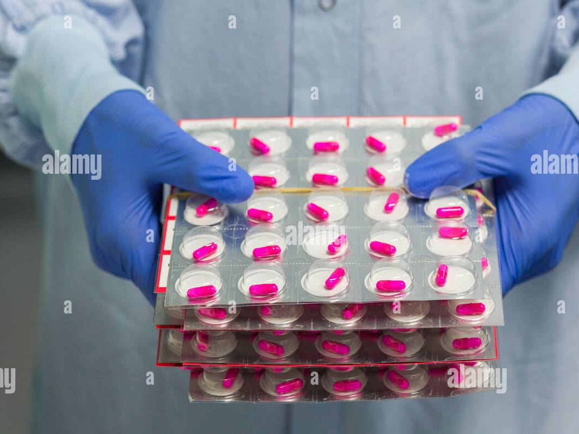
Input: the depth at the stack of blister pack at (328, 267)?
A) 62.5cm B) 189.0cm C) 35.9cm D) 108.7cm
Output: A
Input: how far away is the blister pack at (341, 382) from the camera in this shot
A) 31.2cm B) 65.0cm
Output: B
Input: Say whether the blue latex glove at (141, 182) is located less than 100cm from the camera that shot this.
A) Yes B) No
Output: A
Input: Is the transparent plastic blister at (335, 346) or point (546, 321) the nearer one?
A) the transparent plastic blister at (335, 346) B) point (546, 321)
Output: A
